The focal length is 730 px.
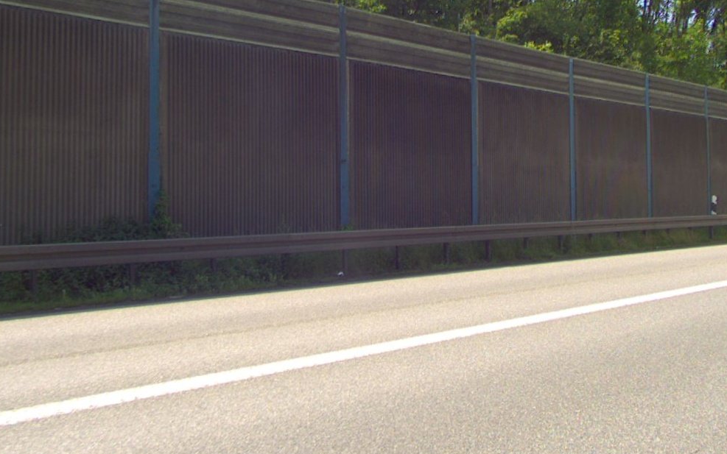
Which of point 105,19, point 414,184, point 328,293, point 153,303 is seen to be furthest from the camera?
point 414,184

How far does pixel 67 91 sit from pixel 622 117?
1574 centimetres

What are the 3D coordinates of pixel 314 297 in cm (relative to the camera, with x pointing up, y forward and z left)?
(-91, 992, 66)

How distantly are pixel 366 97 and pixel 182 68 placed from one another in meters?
4.05

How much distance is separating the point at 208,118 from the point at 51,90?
8.50 feet

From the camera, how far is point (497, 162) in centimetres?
1737

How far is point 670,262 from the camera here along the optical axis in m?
14.8

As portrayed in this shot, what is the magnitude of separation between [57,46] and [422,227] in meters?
8.13

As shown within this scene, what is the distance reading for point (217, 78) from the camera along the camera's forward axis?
40.5ft

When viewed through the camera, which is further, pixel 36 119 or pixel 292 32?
pixel 292 32

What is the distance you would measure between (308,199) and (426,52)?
15.1 feet

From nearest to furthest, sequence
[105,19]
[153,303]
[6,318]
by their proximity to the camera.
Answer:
[6,318] → [153,303] → [105,19]

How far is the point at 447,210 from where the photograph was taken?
16.2m

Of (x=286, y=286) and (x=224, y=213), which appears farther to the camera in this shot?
(x=224, y=213)

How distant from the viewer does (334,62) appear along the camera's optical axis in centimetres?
1400

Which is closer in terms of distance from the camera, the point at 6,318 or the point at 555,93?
the point at 6,318

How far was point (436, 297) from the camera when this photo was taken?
997 centimetres

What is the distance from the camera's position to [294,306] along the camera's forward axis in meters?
9.22

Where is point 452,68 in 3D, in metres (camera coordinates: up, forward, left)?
(3.46, 16.43, -2.02)

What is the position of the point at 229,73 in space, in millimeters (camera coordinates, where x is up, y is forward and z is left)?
(2551, 12509, 2317)

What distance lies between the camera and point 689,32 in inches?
2879

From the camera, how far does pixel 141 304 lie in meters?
9.06

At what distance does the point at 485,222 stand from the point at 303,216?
17.0 ft
